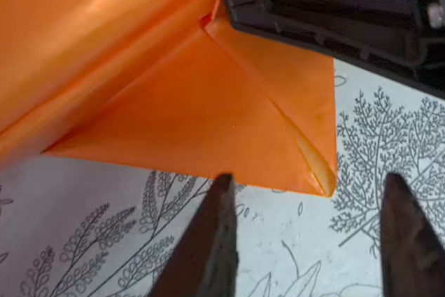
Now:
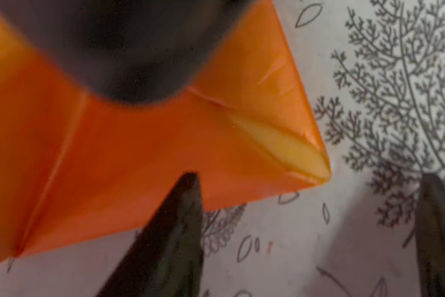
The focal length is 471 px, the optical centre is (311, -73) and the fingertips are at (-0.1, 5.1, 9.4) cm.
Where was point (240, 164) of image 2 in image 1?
[268, 158]
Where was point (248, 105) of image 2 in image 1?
[299, 123]
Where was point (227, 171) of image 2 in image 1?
[257, 160]
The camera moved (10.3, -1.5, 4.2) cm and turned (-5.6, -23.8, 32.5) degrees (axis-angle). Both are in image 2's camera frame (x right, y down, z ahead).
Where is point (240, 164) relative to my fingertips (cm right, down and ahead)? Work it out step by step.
In image 1: (268, 158)
Lens distortion: small
Without the rotation = (268, 158) rotated by (5.6, 23.8, -32.5) degrees = (587, 55)
Shift in x = 587 − 240 = 347 px
Pixels from centre = 587 − 311 = 276 px
Depth = (focal length × move right − pixels from centre × move ahead) ÷ shift = (471 × 10.3 − 276 × 4.2) ÷ 347 = (4851.3 − 1159.2) ÷ 347 = 3692.1 ÷ 347 = 10.6 cm
Right of the camera ≈ -1.6 cm
Down from the camera ≈ 5.0 cm
Offset = (right, down, depth) − fingertips = (-1.6, 5.0, 10.6) − (-0.1, 5.1, 9.4) = (-1.5, -0.1, 1.2) cm
Would the fingertips close on that exact spot? maybe
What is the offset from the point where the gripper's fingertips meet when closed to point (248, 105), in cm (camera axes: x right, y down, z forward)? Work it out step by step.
In image 1: (299, 123)
Lens distortion: small
Without the rotation = (299, 123) rotated by (5.6, 23.8, -32.5) degrees = (600, 10)
Shift in x = 600 − 248 = 352 px
Pixels from centre = 600 − 311 = 289 px
Depth = (focal length × move right − pixels from centre × move ahead) ÷ shift = (471 × 10.3 − 289 × 4.2) ÷ 352 = (4851.3 − 1213.8) ÷ 352 = 3637.5 ÷ 352 = 10.3 cm
Right of the camera ≈ -1.4 cm
Down from the camera ≈ 3.6 cm
Offset = (right, down, depth) − fingertips = (-1.4, 3.6, 10.3) − (-0.1, 5.1, 9.4) = (-1.3, -1.5, 0.9) cm
Would the fingertips close on that exact spot? maybe
